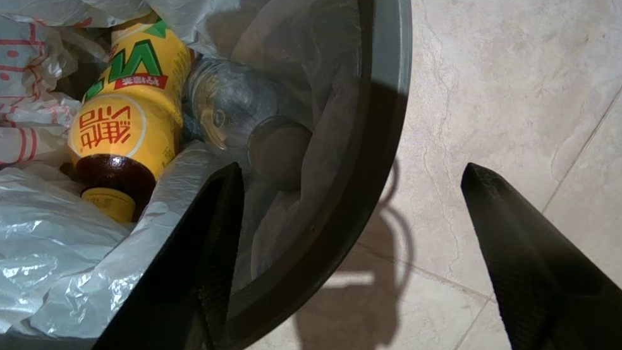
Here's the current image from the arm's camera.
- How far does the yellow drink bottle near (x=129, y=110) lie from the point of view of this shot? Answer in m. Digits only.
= 0.268
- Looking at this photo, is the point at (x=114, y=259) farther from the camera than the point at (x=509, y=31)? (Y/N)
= N
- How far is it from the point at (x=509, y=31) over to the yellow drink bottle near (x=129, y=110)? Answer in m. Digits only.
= 0.354
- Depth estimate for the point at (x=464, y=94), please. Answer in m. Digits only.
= 0.415
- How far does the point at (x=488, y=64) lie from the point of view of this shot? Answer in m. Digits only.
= 0.408
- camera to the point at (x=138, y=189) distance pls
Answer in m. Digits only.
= 0.266
